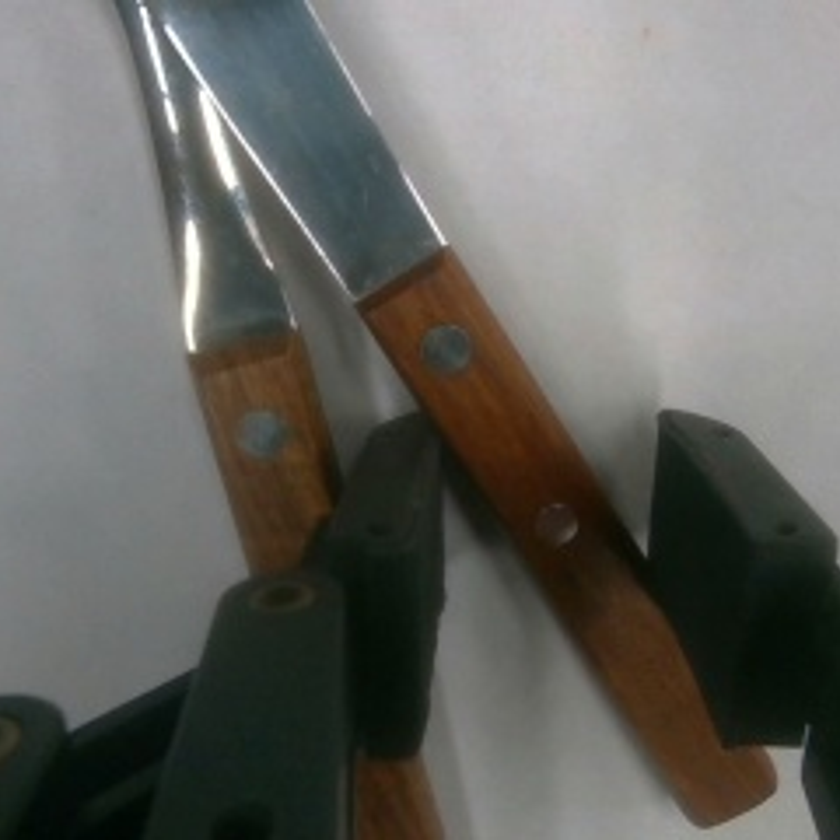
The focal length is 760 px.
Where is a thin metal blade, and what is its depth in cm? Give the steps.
Pixel: (253, 47)
Opposite edges: (252, 159), (353, 89)
Apparent size = √((353 − 252)² + (159 − 89)²) = 123 px
True size ≈ 1.2 cm
Distance from the camera = focal length × true size / apparent size = 760 × 1.2 / 123 = 7.4 cm
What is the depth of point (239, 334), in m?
0.08
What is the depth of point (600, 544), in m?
0.09
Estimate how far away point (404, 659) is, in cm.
6.8
